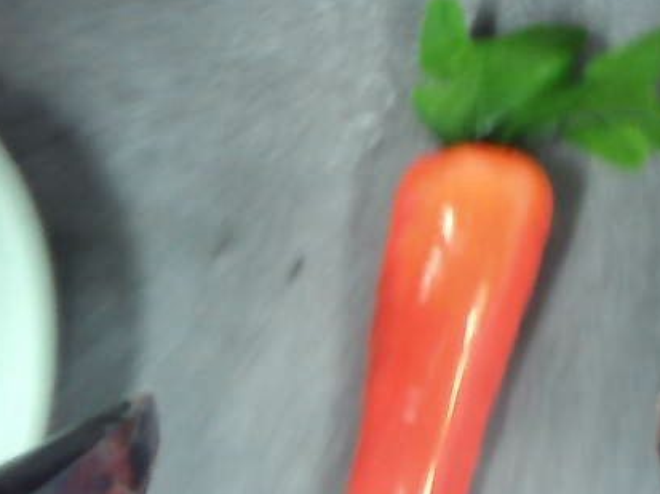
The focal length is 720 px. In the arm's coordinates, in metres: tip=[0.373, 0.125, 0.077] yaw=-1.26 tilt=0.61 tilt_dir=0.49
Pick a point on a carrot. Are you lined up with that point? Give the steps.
Carrot: at (472, 208)
Going straight down, the gripper lands at: (430, 419)
Offset right in the image ≈ 0.010 m
Offset up in the image ≈ 0.048 m
Image right, in the arm's axes = (cos(yaw), sin(yaw)) = (cos(-1.26), sin(-1.26)) = (0.306, -0.952)
Image up, in the arm's axes = (-sin(yaw), cos(yaw)) = (0.952, 0.306)
Move = offset right * image right + offset up * image up = 0.010 * (0.306, -0.952) + 0.048 * (0.952, 0.306) = (0.049, 0.005) m
Target = tip + move = (0.373, 0.125) + (0.049, 0.005) = (0.422, 0.130) m
Distance to move = sqrt(0.049^2 + 0.005^2) = 0.049 m
Lined up (within 0.02 m)? 0.049 >= 0.02, so no
